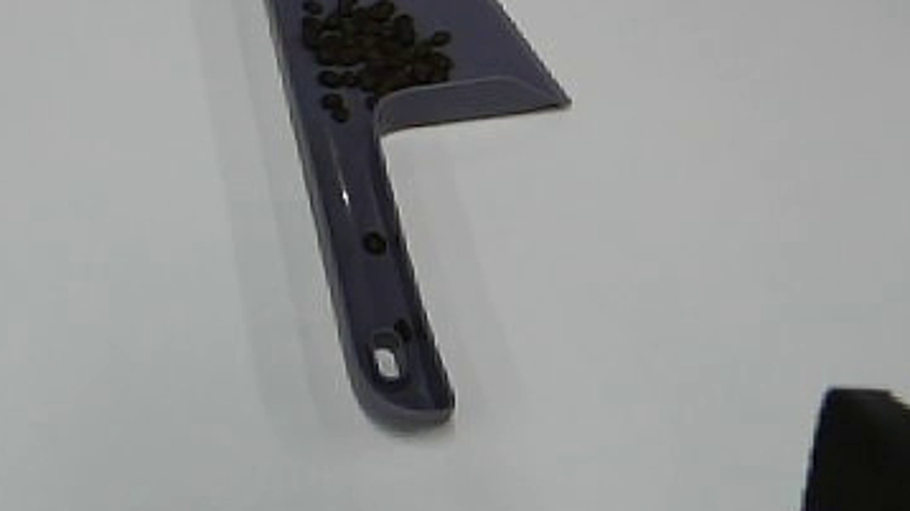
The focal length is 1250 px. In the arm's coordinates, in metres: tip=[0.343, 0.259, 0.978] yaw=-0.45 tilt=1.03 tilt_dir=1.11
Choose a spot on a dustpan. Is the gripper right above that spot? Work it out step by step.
Dustpan: at (400, 21)
Where the gripper would land: below the image
Offset right in the image ≈ 0.018 m
Offset up in the image ≈ 0.323 m
Image right, in the arm's axes = (cos(yaw), sin(yaw)) = (cos(-0.45), sin(-0.45)) = (0.900, -0.435)
Image up, in the arm's axes = (-sin(yaw), cos(yaw)) = (0.435, 0.900)
Move = offset right * image right + offset up * image up = 0.018 * (0.900, -0.435) + 0.323 * (0.435, 0.900) = (0.157, 0.283) m
Target = tip + move = (0.343, 0.259) + (0.157, 0.283) = (0.500, 0.542) m
Length of the move = sqrt(0.157^2 + 0.283^2) = 0.324 m
Lined up (within 0.02 m)? 0.324 >= 0.02, so no
